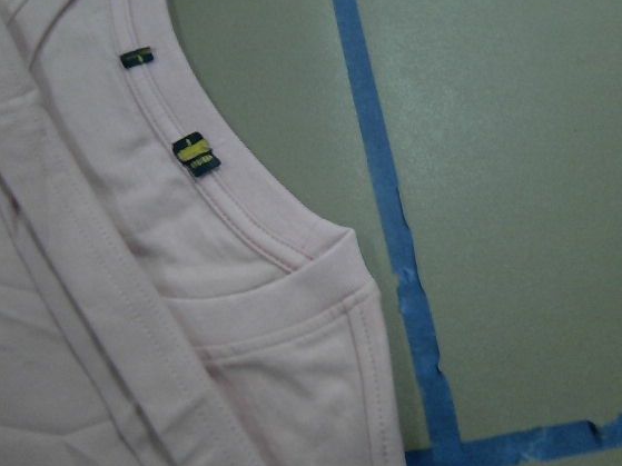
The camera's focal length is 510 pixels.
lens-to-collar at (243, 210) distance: 0.187 m
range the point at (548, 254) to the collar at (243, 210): 0.111 m
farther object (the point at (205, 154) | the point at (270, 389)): the point at (205, 154)
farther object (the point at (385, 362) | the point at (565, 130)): the point at (565, 130)
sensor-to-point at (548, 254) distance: 0.183 m
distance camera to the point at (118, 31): 0.213 m
